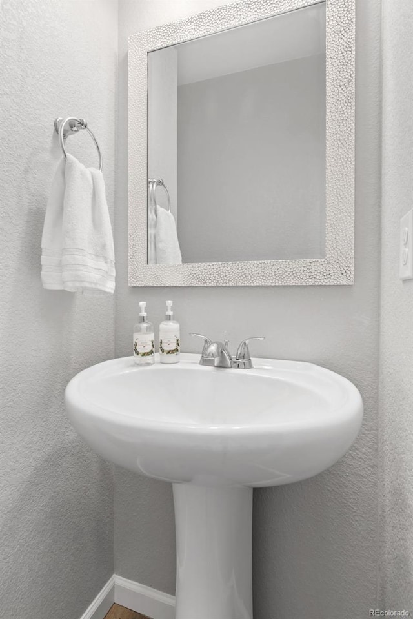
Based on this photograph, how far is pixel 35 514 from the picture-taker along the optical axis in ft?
3.07

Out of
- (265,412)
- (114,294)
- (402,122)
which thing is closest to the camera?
(402,122)

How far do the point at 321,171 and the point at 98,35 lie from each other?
0.86 metres

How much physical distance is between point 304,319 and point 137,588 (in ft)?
3.53

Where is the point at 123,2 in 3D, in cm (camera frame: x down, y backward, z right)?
(-108, -125, -29)

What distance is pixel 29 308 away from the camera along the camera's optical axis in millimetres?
921

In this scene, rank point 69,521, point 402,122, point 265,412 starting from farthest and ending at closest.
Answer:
point 69,521
point 265,412
point 402,122

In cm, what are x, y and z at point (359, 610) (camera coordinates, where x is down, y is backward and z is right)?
(83, -97, 42)

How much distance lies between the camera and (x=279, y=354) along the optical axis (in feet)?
3.47

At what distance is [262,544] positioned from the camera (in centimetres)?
107

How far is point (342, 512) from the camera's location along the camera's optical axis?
993 millimetres

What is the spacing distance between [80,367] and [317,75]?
111 centimetres

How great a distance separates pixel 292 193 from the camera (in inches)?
41.3

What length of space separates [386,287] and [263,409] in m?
0.43

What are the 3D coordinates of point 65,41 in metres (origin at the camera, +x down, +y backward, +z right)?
(-0.77, -1.03, -0.41)

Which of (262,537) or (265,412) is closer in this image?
(265,412)

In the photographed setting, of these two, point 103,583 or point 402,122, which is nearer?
point 402,122

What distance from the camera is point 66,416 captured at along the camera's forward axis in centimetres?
105

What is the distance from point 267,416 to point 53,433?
61 cm

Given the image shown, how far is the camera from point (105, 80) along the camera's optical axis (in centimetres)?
120

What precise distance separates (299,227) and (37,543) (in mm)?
1124

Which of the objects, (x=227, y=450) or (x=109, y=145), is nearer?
(x=227, y=450)

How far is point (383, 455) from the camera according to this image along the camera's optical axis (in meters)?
0.92
